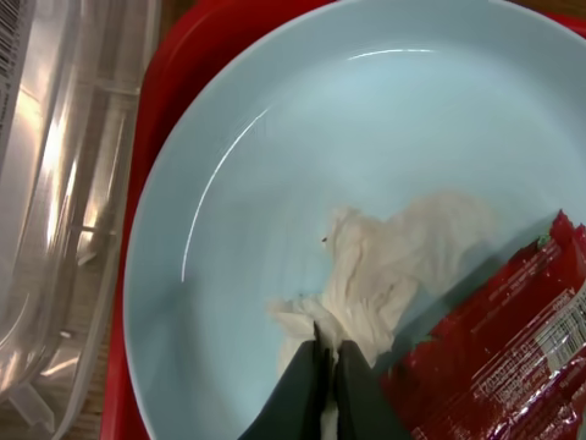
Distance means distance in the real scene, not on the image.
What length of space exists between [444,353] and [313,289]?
46 millimetres

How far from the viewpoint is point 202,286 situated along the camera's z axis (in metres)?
0.128

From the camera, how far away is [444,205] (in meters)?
0.134

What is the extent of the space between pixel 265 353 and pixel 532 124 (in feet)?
0.403

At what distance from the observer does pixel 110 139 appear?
134 mm

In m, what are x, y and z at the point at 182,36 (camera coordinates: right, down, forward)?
(-0.033, -0.056, 0.124)

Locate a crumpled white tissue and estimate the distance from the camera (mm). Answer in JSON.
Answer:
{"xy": [396, 258], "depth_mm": 130}

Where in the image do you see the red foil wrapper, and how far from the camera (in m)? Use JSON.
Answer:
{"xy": [515, 334], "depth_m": 0.117}

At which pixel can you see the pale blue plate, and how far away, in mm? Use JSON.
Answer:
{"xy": [429, 124], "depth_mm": 136}

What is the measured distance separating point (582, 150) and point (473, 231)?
0.166ft

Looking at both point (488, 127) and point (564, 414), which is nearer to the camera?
point (564, 414)

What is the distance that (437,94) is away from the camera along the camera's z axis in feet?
0.440

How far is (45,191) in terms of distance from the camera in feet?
0.433

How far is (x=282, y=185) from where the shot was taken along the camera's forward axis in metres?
0.134

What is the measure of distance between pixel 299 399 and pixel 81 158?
0.108m

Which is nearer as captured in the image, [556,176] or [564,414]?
[564,414]

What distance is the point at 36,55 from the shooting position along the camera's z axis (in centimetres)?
13.5

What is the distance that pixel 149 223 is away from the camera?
0.117 metres

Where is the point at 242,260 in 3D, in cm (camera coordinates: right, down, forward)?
(-1.6, 1.3, 13.2)
